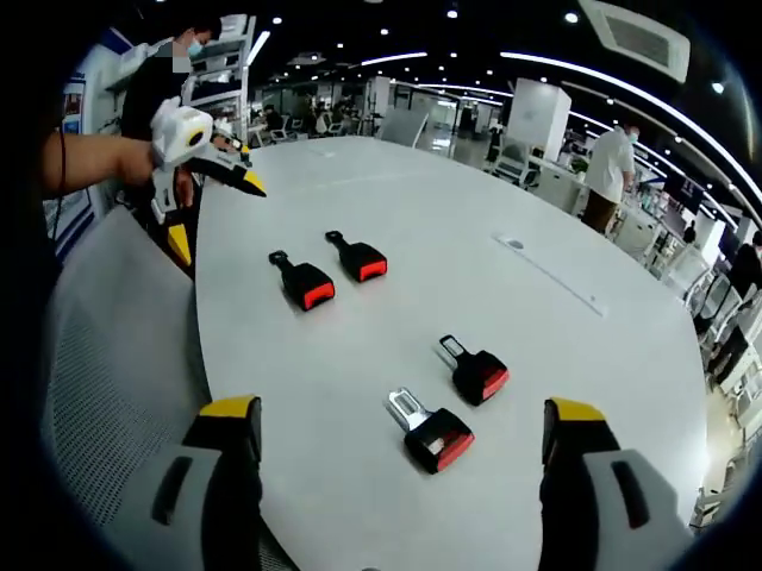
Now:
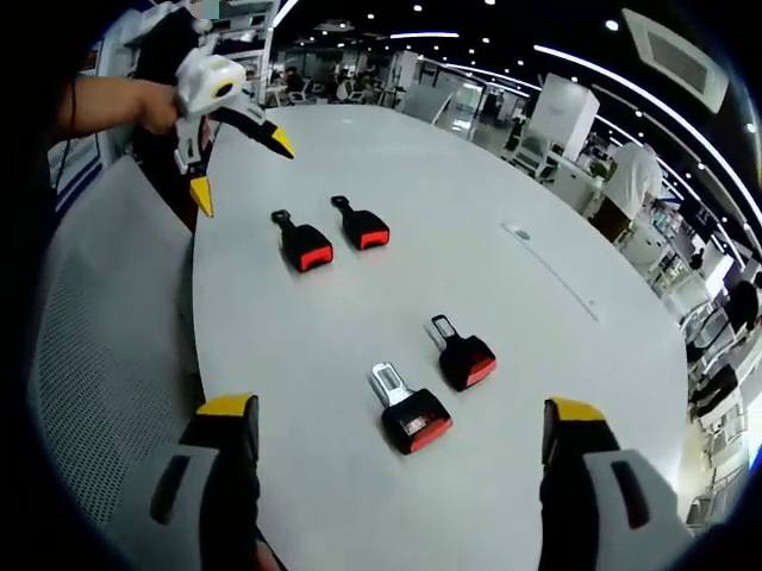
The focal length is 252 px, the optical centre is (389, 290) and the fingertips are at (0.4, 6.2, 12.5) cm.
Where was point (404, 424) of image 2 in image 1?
[428, 445]
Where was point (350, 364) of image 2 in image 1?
[365, 394]
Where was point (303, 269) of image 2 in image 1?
[307, 307]
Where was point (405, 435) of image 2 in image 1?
[430, 456]
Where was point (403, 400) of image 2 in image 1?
[422, 422]
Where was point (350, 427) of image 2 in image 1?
[373, 453]
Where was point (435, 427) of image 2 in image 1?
[458, 444]
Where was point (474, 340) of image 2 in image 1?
[484, 355]
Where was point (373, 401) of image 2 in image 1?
[393, 427]
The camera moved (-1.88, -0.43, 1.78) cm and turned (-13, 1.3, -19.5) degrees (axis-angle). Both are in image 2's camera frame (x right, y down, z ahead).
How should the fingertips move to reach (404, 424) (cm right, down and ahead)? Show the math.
Same point in image 1: (428, 445)
Lens distortion: too large to triangulate
Estimated depth: about 18.7 cm
Right of the camera: about 1.3 cm
Down from the camera: about 11.1 cm
Offset = (right, down, depth) - fingertips = (1.3, 11.1, 18.7) - (0.4, 6.2, 12.5) = (0.9, 4.9, 6.2) cm
Between the fingers? no
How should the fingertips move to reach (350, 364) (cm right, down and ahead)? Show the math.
Same point in image 1: (365, 394)
Lens distortion: too large to triangulate
Estimated depth: about 24.2 cm
Right of the camera: about -3.9 cm
Down from the camera: about 7.4 cm
Offset = (right, down, depth) - fingertips = (-3.9, 7.4, 24.2) - (0.4, 6.2, 12.5) = (-4.3, 1.2, 11.7) cm
Between the fingers? no
